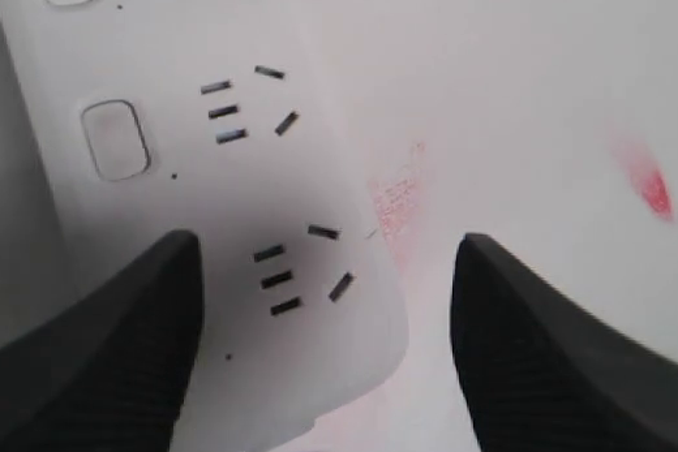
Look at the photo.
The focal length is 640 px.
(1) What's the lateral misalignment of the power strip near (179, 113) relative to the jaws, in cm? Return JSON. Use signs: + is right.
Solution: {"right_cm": -3.4}
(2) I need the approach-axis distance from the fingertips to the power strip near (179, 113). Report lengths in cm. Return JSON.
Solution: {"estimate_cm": 4.2}
